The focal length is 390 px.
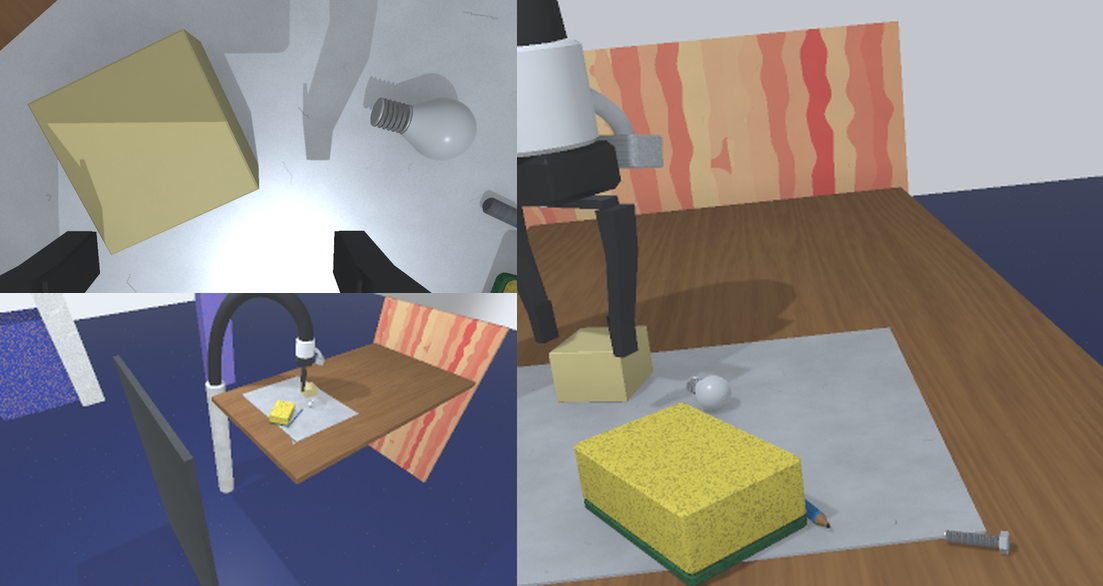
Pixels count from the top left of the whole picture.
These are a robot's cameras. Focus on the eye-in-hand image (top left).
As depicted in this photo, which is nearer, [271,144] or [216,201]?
[216,201]

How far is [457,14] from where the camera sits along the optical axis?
0.16 metres

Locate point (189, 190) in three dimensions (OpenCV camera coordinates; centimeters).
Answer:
(-2.3, 1.5, 12.8)

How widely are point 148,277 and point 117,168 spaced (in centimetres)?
7.1

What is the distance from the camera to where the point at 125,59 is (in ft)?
0.40

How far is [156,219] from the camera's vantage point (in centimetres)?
13.0

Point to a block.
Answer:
(148, 141)

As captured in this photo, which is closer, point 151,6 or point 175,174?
point 175,174

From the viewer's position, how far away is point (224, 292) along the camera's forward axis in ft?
0.58

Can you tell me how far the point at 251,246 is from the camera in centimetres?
17.3

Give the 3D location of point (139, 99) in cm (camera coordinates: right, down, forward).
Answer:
(-3.8, -1.5, 12.3)

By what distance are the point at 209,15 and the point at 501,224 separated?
0.15 metres

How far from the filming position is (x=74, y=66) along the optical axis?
16.0 centimetres

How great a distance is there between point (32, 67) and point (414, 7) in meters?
0.16

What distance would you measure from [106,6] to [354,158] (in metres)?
0.12

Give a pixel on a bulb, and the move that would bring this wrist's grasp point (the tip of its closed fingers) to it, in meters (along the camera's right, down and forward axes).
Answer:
(429,125), offset (0.076, -0.041, 0.021)

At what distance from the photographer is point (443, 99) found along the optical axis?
0.15 m

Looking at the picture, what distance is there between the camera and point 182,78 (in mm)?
122
